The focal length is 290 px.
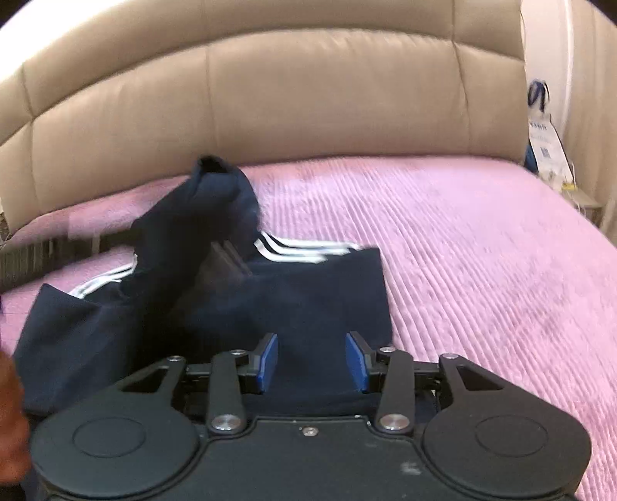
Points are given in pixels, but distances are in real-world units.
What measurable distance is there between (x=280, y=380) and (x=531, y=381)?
0.282m

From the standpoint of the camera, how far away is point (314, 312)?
32.3cm

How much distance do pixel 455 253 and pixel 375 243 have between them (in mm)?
127

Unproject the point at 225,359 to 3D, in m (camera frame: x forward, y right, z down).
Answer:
(0.090, -0.029, 0.029)

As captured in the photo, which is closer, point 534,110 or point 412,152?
point 412,152

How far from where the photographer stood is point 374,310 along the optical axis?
1.054 feet

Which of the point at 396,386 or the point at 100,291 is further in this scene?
the point at 100,291

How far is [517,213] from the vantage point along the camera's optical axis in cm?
48.3

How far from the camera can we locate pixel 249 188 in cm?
52.3

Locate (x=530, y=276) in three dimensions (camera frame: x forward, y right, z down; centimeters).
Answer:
(35.5, 34.1, 0.7)

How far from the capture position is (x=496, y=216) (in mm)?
472

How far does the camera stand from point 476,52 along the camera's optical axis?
1.792 ft

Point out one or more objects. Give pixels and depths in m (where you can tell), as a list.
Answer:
- white bag [548, 150]
- headboard [309, 96]: 0.582 m

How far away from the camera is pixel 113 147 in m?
0.564

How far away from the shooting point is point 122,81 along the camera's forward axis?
1.624ft

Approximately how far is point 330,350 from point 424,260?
200 millimetres

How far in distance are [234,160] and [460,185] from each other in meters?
0.533
